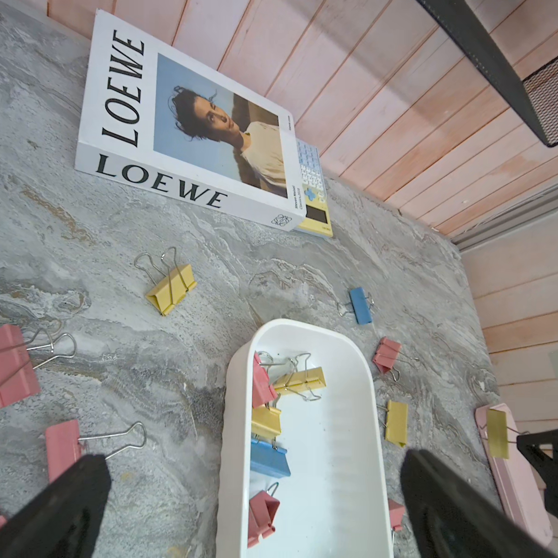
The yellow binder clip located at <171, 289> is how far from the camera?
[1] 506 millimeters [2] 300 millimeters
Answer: [2]
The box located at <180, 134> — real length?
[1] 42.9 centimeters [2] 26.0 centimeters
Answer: [2]
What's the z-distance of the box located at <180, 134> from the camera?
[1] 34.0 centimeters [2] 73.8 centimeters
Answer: [1]
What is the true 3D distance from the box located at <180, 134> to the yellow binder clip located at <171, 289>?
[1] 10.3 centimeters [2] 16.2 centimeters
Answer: [2]
